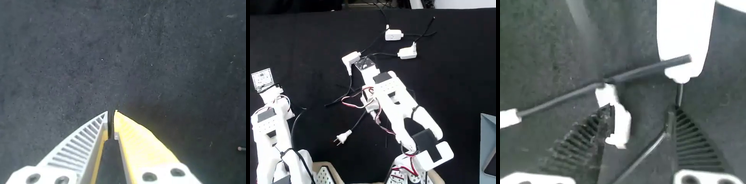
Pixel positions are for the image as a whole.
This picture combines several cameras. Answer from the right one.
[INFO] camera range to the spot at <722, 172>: 8 centimetres.
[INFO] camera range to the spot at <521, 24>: 13 centimetres.
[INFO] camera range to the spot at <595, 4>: 12 centimetres.
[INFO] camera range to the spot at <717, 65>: 13 centimetres.
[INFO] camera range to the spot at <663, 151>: 17 centimetres.
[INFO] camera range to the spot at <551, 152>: 9 centimetres.
